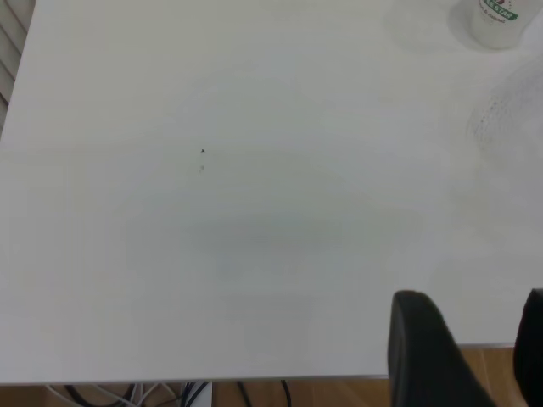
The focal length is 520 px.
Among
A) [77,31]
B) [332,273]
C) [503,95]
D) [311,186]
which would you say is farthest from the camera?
[77,31]

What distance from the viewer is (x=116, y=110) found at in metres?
0.581

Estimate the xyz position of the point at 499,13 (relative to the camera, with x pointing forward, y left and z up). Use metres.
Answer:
(0.567, -0.240, 0.212)

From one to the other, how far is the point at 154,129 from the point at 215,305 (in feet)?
0.695

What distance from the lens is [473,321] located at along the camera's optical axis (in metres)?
0.477

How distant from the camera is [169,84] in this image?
0.596 meters

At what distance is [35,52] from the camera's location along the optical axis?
2.027ft

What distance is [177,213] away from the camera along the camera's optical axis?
1.728 ft

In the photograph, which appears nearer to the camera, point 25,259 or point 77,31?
point 25,259

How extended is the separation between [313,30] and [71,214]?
350 millimetres

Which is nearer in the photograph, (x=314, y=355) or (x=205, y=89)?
(x=314, y=355)

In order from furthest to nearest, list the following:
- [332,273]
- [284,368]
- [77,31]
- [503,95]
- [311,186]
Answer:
[77,31] > [503,95] > [311,186] > [332,273] > [284,368]

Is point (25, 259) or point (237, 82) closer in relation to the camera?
point (25, 259)

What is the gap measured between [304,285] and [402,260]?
0.098 meters

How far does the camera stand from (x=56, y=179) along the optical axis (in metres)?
0.544

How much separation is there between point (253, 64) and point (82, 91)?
7.71 inches

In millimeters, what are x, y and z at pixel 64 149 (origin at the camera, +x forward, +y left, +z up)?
(560, 228, 64)

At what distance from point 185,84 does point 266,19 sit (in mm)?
135

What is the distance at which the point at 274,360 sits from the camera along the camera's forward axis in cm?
46.4

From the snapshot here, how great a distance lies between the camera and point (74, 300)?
48.9 cm

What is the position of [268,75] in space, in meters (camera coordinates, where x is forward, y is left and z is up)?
(0.601, 0.010, 0.156)

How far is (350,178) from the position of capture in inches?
21.36

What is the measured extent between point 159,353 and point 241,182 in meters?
0.186
